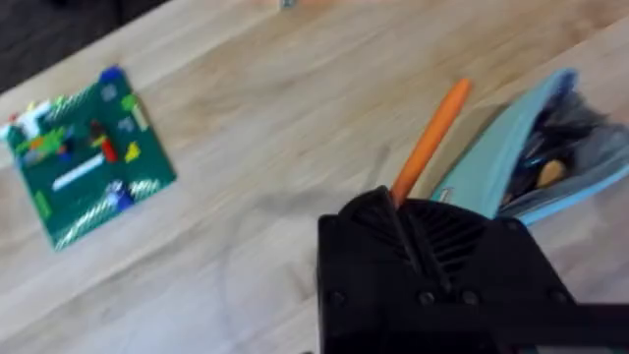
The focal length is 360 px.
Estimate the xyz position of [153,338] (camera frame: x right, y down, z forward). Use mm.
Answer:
(-176, 176, 399)

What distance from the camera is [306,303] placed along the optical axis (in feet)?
1.313

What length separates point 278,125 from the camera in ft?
1.438

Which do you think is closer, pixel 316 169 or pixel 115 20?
pixel 316 169

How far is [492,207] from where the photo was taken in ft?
1.038

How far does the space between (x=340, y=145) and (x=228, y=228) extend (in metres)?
0.165

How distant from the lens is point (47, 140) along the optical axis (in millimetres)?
401

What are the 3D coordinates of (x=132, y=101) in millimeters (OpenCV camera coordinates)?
(-222, -98, 444)

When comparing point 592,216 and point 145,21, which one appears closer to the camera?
point 592,216

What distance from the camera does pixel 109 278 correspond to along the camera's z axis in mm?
413

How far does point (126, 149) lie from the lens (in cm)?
43.5

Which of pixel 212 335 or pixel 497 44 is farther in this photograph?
pixel 497 44

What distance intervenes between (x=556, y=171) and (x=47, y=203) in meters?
0.580

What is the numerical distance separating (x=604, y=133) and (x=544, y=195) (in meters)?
0.105

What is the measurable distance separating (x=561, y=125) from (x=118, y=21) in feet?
4.615

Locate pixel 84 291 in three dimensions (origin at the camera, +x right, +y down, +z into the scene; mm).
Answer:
(-262, 127, 412)

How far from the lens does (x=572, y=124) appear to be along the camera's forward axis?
0.395 m

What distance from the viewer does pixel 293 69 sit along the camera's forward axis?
45.0 centimetres

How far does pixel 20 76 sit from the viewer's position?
1.271 metres

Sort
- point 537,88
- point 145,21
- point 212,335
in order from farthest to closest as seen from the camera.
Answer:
point 145,21 > point 212,335 > point 537,88

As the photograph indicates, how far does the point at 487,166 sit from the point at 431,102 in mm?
131

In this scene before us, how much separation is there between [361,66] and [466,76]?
129 mm

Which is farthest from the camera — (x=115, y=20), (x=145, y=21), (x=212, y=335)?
(x=115, y=20)
